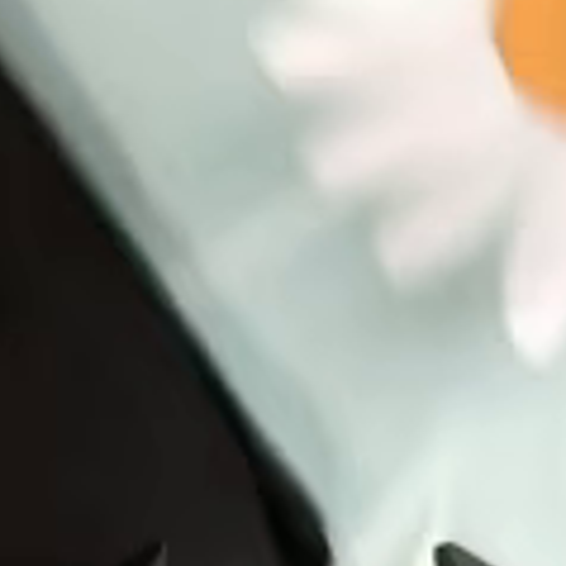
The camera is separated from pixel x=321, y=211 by two hundred seventeen millimetres.
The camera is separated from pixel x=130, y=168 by two hundred thirty-four millimetres.
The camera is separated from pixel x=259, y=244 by two hundred twenty-eight millimetres.
